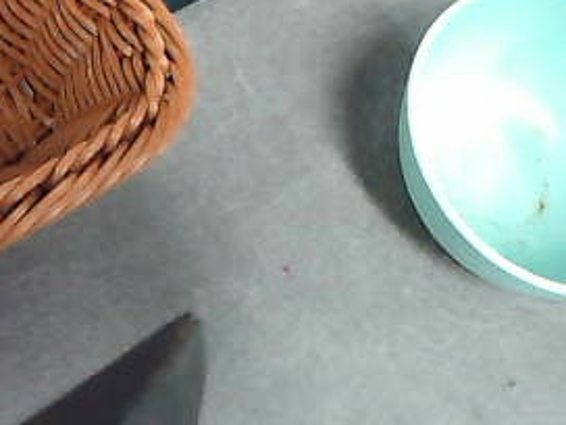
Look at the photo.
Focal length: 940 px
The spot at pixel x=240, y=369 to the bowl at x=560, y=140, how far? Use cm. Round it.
Around 16 centimetres.
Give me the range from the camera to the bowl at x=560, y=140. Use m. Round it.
Around 0.39 metres.
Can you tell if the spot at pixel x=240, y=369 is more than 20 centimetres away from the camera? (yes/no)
Yes.
